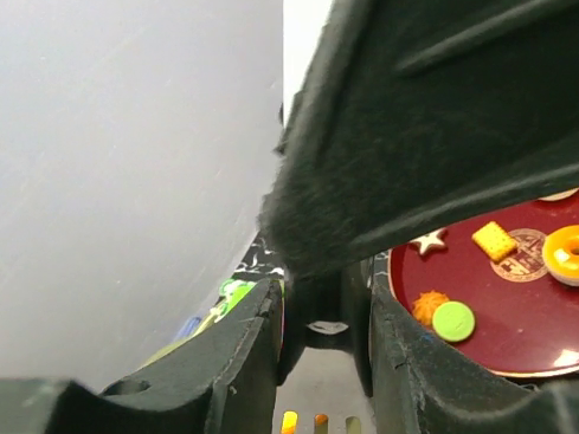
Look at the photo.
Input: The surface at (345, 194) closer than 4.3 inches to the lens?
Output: Yes
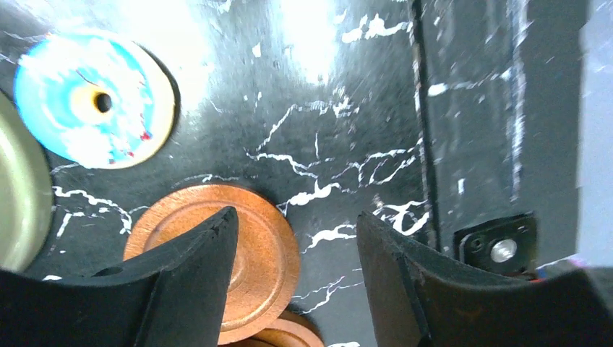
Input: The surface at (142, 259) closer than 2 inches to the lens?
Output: No
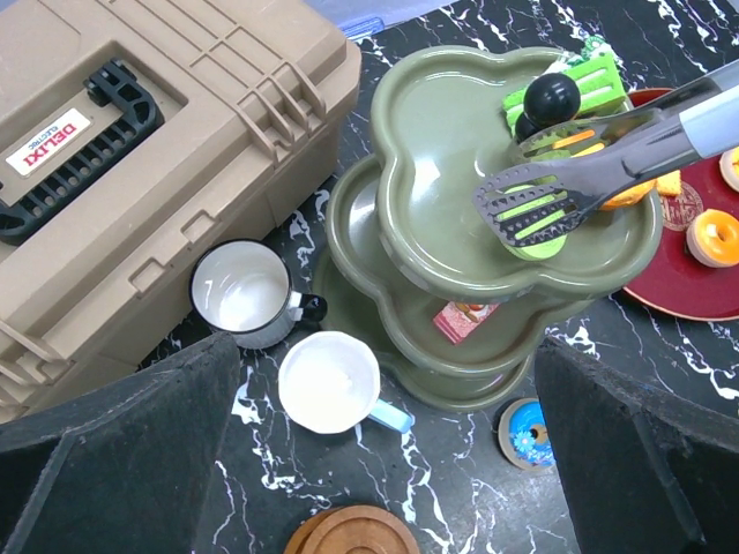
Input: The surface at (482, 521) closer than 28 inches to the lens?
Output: Yes
